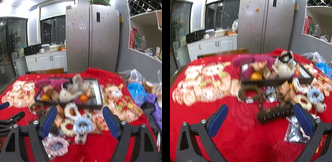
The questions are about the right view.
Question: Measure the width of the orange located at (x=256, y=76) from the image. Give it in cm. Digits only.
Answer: 3.9

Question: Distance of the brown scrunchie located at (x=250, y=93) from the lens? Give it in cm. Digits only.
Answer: 24.3

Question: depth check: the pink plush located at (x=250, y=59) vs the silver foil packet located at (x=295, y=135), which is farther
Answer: pink plush

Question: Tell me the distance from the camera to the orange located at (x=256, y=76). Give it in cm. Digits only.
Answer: 26.6

